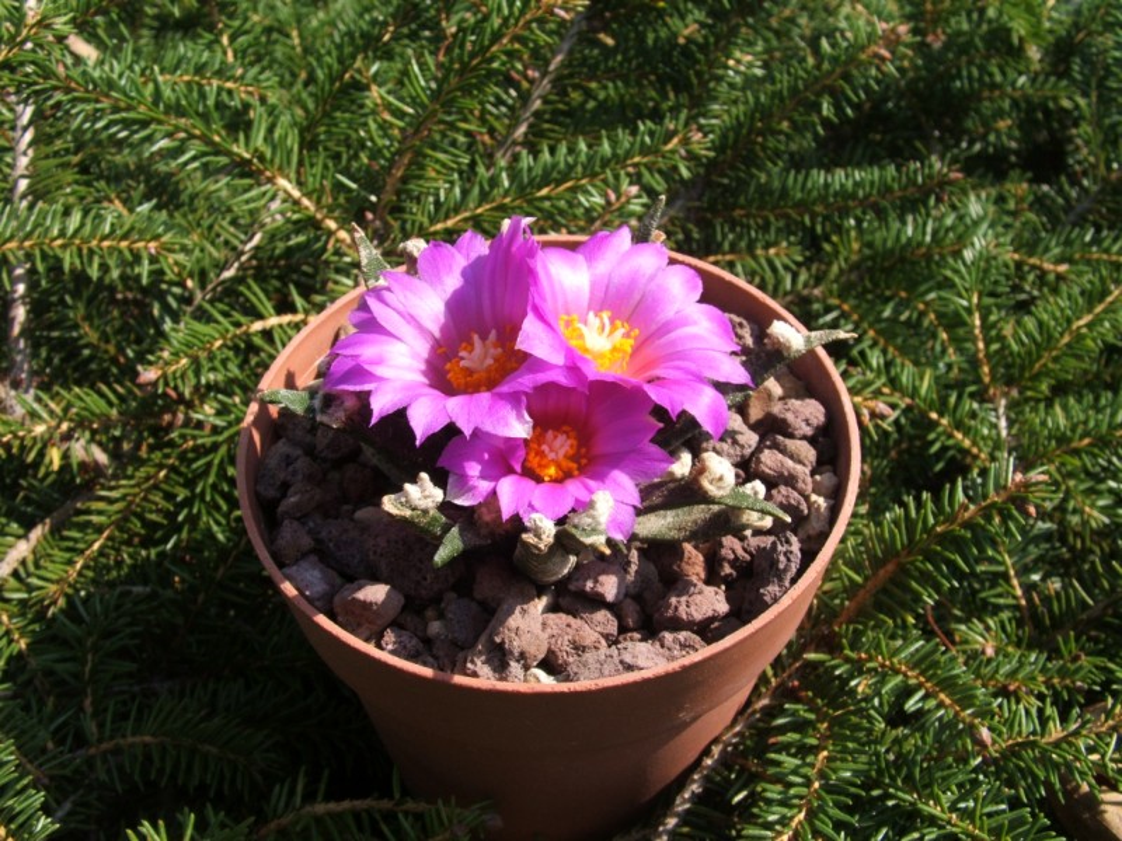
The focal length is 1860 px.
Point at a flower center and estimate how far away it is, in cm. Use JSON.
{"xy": [483, 363], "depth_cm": 29.9}
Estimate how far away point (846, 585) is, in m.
0.336
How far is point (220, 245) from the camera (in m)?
0.392
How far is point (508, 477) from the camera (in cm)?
28.5
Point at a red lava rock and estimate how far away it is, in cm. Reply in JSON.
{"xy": [614, 662], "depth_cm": 29.3}
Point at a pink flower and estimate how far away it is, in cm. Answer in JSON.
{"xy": [563, 454], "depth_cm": 29.5}
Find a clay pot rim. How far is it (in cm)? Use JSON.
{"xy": [591, 684], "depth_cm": 28.5}
